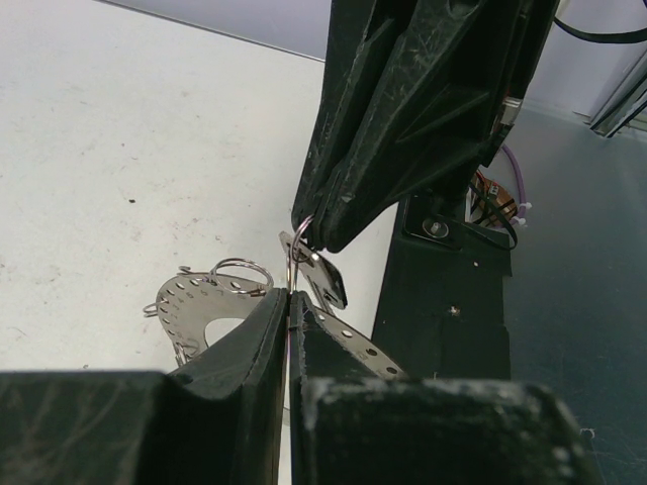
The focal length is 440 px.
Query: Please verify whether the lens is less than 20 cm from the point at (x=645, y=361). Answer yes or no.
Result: no
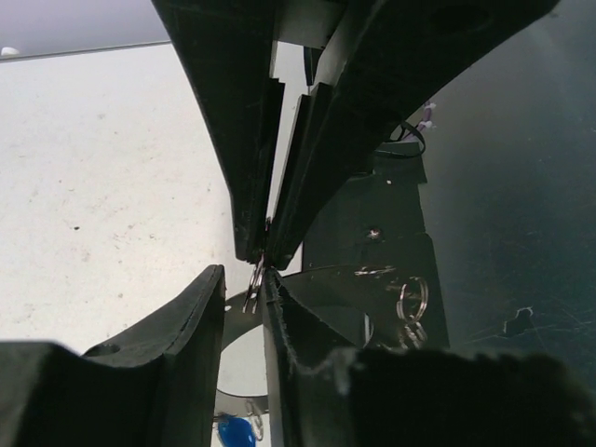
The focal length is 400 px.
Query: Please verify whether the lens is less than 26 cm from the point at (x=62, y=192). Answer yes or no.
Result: no
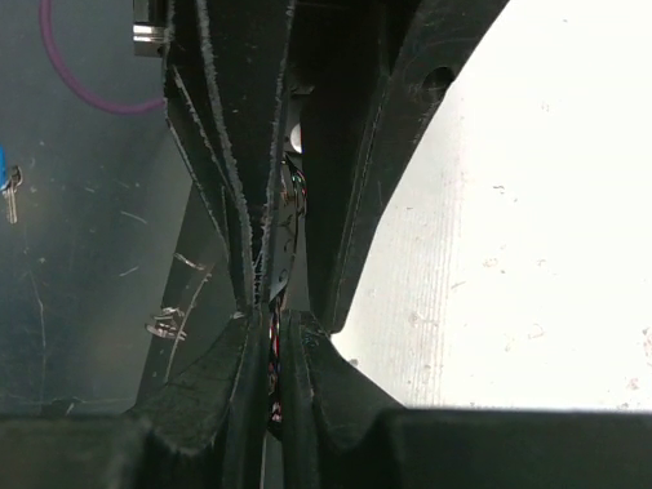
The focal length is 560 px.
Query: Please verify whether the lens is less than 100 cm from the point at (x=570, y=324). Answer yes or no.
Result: yes
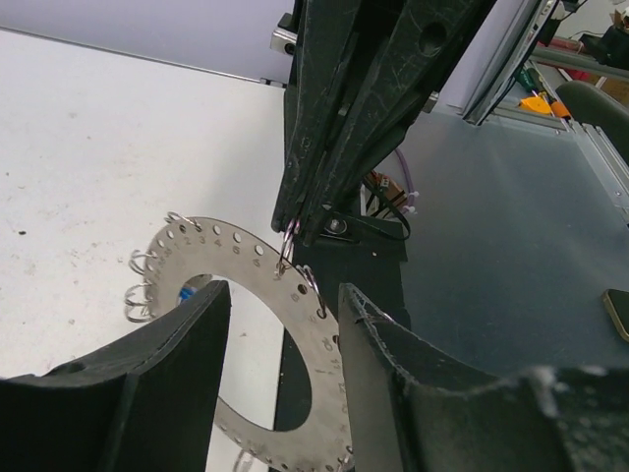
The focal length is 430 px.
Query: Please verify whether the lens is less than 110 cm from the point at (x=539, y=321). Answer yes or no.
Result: yes
